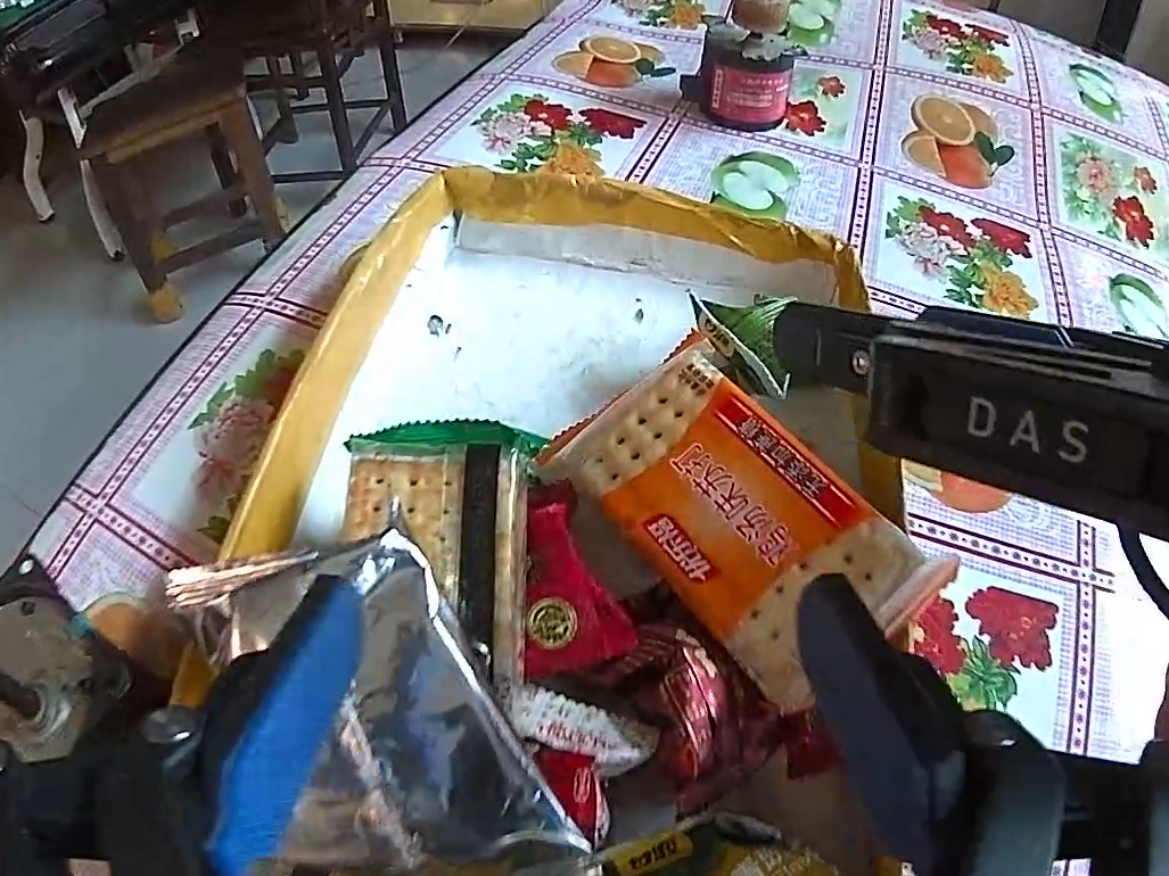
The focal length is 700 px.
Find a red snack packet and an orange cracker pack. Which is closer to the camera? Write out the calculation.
Red snack packet: at (574, 777), depth ≈ 15.4 cm
Orange cracker pack: at (700, 479), depth ≈ 19.4 cm
Depths: 15.4 < 19.4
Closer to the camera: red snack packet
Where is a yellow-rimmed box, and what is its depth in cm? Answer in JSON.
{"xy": [517, 299], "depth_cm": 29.3}
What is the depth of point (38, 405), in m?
1.20
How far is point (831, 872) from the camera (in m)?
0.13
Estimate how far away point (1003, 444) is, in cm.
8.7
